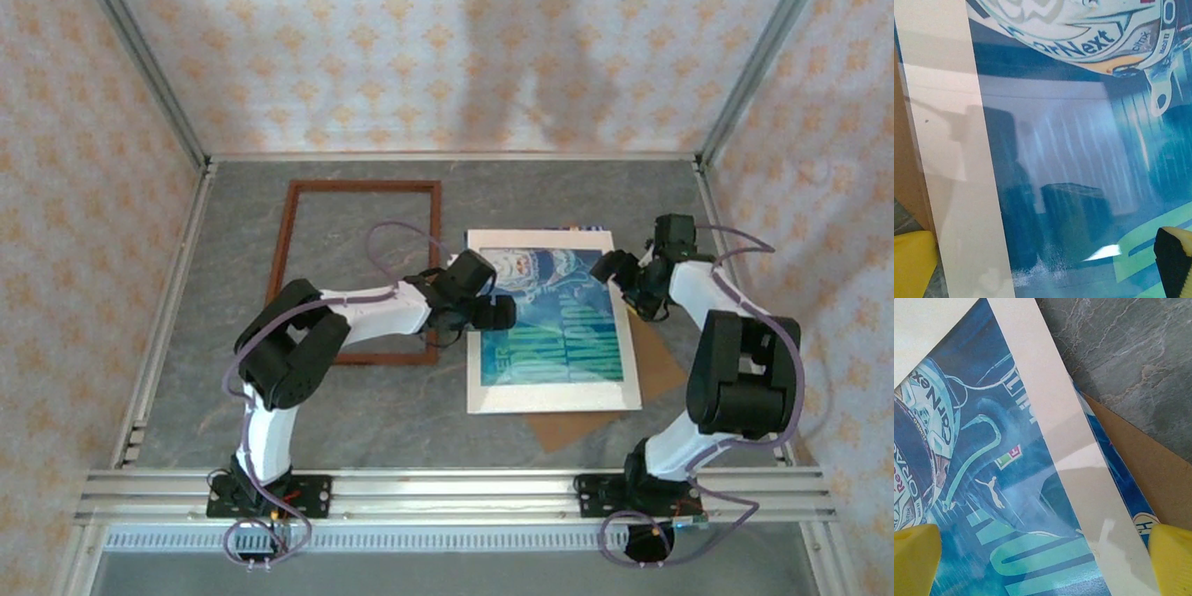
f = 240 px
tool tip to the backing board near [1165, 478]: 6.4cm.
